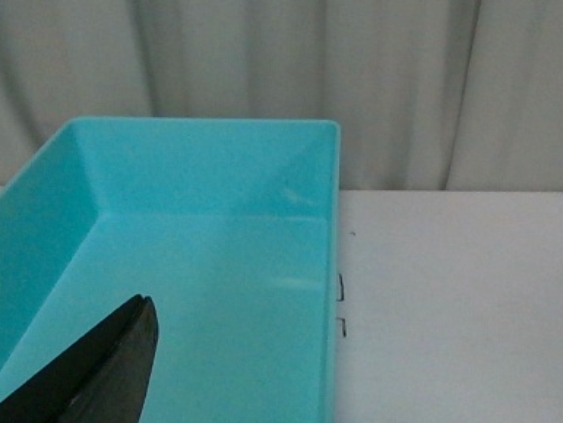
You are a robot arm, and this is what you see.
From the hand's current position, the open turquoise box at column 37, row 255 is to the left.
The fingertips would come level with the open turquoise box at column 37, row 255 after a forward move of 28.7 cm.
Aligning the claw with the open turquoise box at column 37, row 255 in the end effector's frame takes 23.8 cm left and 21.2 cm down.
